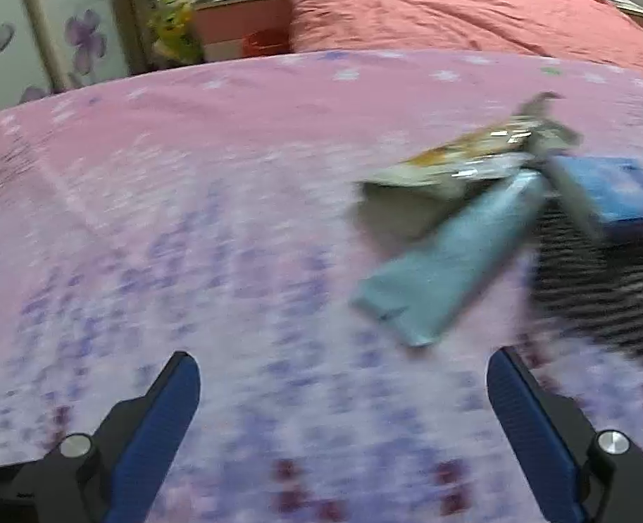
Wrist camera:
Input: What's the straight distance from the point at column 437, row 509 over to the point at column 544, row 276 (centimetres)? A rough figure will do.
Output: Approximately 11 cm.
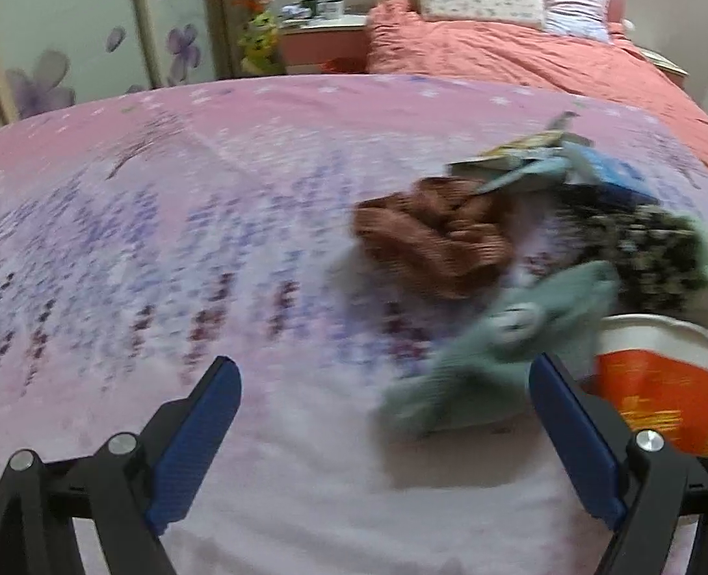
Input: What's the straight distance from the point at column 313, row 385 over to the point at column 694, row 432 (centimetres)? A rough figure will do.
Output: Approximately 17 cm.
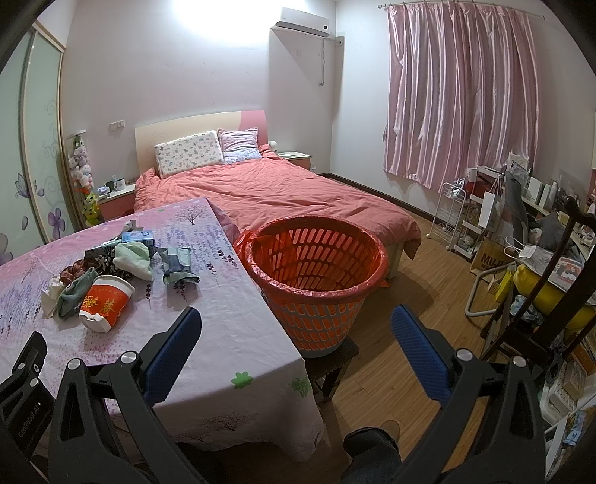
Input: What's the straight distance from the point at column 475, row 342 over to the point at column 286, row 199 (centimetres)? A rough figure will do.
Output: Approximately 137 cm.
